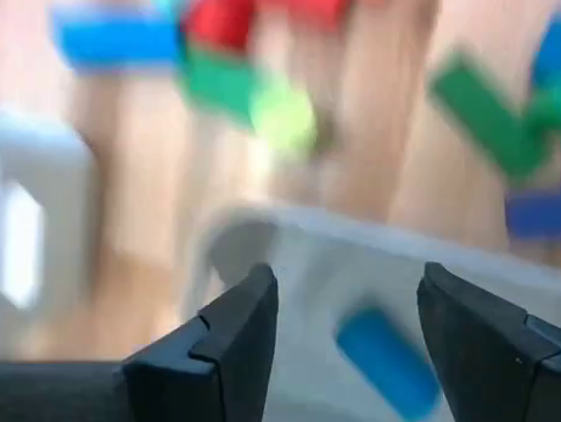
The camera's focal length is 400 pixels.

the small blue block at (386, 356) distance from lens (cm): 21.6
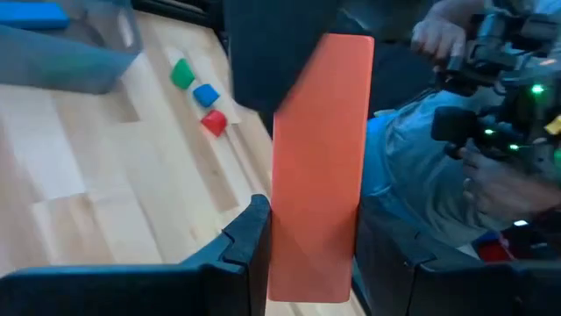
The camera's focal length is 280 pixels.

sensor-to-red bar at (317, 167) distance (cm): 9.3
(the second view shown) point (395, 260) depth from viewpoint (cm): 6.8
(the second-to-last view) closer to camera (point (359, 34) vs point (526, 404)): point (526, 404)
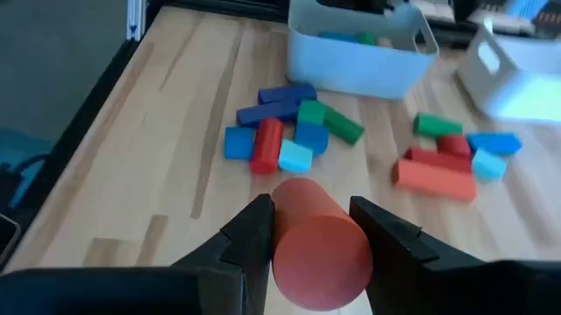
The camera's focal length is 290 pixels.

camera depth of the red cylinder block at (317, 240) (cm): 7.9
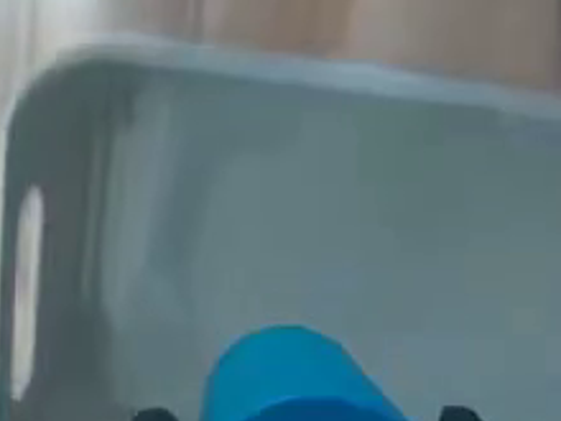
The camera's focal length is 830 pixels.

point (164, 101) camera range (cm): 25.8
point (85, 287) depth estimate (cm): 27.1
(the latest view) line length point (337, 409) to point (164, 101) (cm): 18.6
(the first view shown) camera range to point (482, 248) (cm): 22.1
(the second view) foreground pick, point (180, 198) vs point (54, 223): point (54, 223)
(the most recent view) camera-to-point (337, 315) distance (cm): 28.1
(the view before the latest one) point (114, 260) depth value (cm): 24.1
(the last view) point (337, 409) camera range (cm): 8.5
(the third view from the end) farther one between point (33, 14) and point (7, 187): point (33, 14)
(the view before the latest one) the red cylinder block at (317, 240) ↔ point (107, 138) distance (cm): 31.7
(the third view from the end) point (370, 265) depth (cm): 8.3
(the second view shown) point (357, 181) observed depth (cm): 9.4
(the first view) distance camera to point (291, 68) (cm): 23.2
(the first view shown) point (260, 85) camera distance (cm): 22.2
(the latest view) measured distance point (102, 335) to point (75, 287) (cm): 2.3
